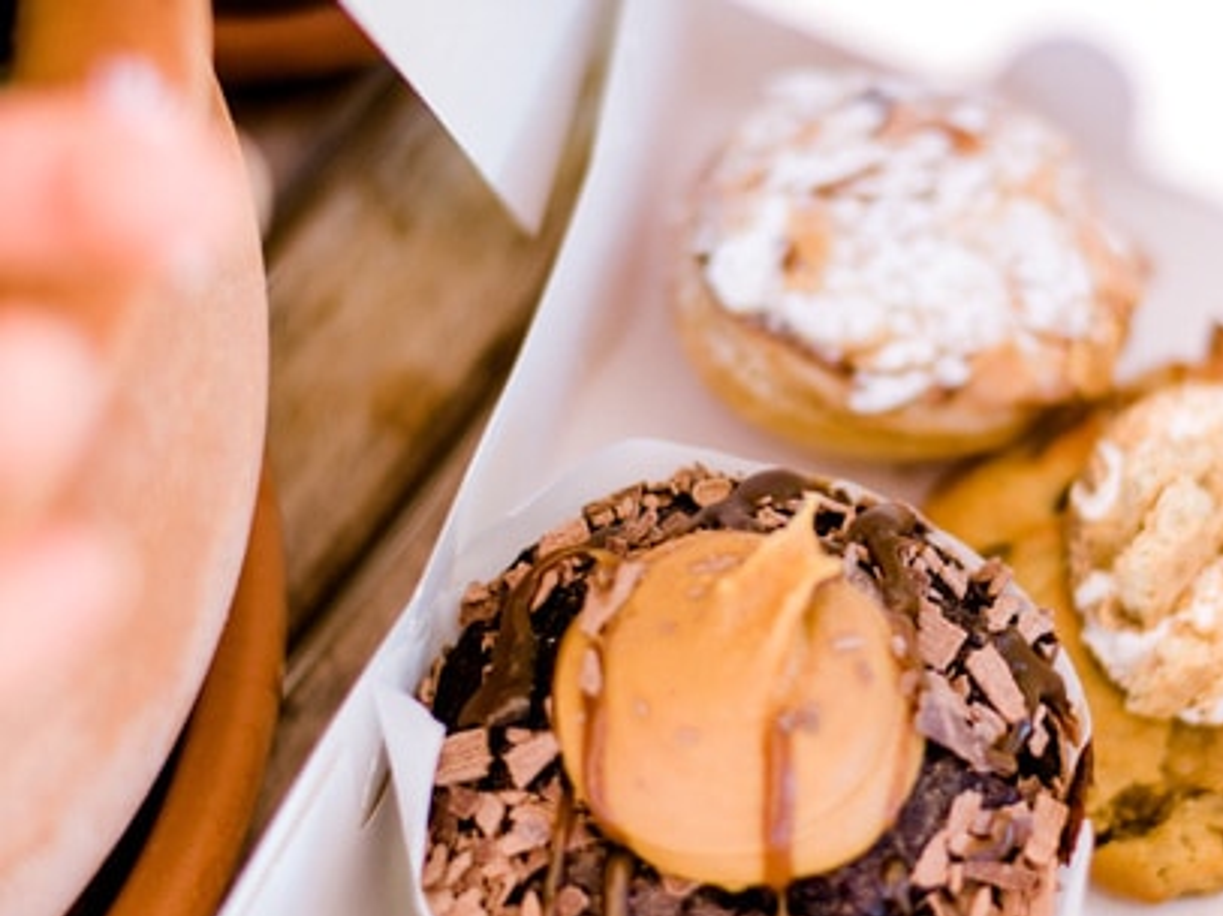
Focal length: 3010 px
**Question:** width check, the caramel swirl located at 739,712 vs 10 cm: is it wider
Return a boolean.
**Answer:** false

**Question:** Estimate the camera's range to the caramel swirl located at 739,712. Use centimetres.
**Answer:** 35.3 cm

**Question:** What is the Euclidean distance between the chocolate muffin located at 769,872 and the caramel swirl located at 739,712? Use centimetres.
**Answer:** 2.0 cm

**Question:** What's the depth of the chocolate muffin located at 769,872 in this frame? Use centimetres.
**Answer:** 35.9 cm

